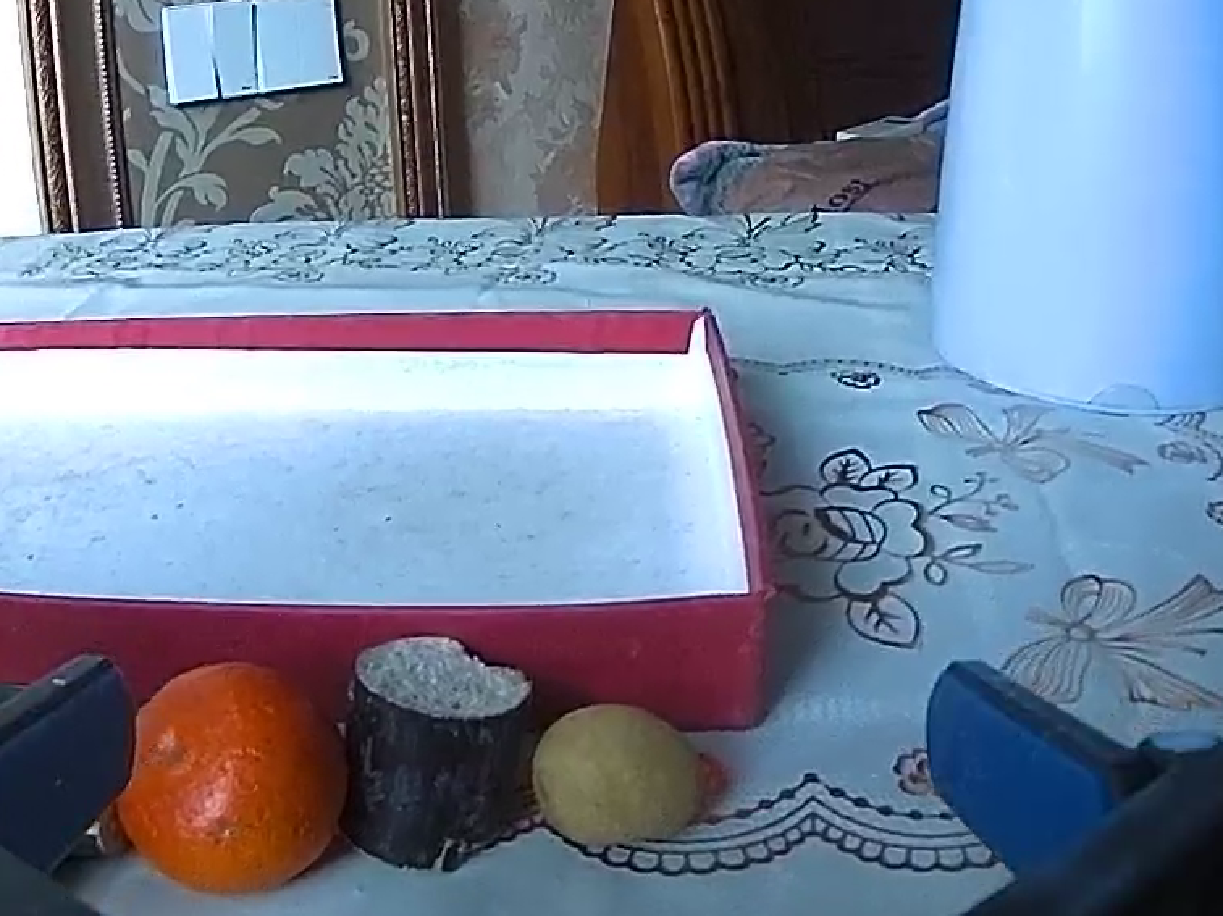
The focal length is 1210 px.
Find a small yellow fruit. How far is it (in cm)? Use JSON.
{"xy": [616, 776], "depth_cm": 21.0}
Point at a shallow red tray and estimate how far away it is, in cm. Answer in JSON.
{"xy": [180, 630], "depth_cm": 24.7}
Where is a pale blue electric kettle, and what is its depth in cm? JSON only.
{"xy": [1125, 97], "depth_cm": 38.5}
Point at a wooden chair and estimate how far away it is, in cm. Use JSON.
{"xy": [761, 0], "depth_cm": 135.0}
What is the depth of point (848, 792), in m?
0.225
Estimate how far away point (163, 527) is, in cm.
34.7
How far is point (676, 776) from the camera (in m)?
0.212
